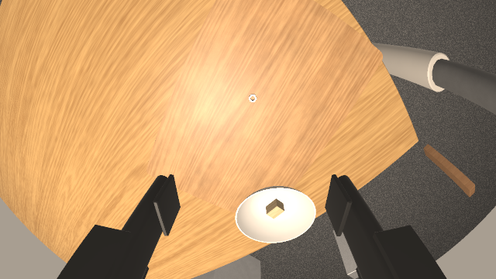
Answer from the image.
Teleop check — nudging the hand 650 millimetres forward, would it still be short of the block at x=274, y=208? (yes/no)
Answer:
No.
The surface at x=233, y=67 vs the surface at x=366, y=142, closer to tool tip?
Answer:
The surface at x=233, y=67.
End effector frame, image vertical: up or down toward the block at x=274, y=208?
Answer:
Down.
